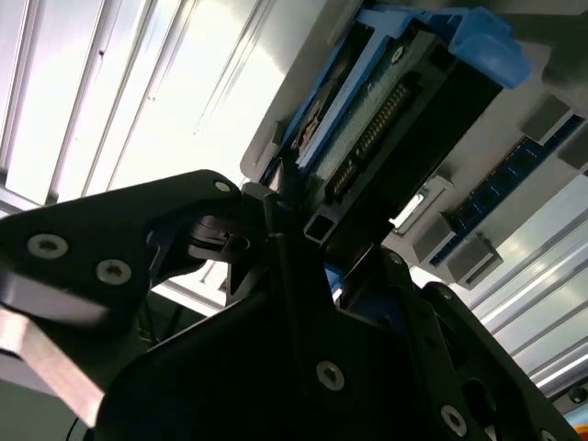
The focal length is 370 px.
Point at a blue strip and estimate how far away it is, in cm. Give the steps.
Position in the image: (529, 153)
Edge pixels: (490, 174), (509, 193)
Apparent size = √((509 − 490)² + (193 − 174)²) = 27 px
Real size ≈ 1.8 cm
Distance = focal length × real size ÷ apparent size = 370 × 1.8 ÷ 27 = 24.7 cm
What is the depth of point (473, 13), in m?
0.093
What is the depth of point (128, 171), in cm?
28.0
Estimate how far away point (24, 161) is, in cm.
27.9
